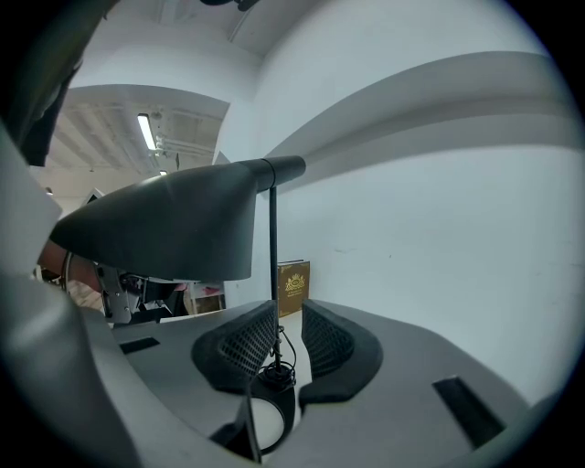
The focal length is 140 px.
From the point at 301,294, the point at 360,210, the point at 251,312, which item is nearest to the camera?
the point at 251,312

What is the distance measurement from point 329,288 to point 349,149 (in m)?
0.529

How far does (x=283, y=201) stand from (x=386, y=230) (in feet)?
1.767

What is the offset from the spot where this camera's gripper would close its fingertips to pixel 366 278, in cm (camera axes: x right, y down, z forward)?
(24.4, 9.6, 28.7)

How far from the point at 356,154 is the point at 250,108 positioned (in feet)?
3.155

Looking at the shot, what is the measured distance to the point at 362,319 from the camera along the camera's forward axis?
7.0cm

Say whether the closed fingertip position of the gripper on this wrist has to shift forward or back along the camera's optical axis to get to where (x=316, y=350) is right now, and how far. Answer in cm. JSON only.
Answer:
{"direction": "back", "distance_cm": 2.6}

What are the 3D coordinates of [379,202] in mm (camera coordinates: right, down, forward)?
(263, -87, 370)

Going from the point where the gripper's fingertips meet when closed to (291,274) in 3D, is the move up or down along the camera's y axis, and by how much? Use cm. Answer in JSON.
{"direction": "down", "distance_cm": 11.5}

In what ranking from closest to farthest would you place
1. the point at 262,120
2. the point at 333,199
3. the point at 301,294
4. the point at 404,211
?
the point at 404,211 < the point at 333,199 < the point at 301,294 < the point at 262,120

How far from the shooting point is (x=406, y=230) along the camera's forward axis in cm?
31.1

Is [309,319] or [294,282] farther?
[294,282]

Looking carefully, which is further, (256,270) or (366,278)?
(256,270)

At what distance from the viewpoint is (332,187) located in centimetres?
50.8

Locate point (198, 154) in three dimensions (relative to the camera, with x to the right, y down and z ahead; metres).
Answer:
(-2.059, -1.687, 2.475)

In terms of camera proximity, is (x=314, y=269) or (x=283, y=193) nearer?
(x=314, y=269)

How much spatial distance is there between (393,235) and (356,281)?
0.190m

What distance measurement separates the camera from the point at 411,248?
298mm

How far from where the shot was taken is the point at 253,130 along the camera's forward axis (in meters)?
0.775

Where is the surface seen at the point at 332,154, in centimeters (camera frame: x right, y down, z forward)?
(16.2, -31.2, 50.3)

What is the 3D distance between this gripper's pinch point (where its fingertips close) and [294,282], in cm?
45.0

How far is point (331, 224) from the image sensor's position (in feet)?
1.673

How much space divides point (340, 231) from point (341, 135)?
368 mm

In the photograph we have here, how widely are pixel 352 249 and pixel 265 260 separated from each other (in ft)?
1.938

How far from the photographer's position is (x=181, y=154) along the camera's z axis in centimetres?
265.2

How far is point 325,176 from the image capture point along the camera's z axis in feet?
1.746

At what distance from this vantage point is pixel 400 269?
1.040 ft
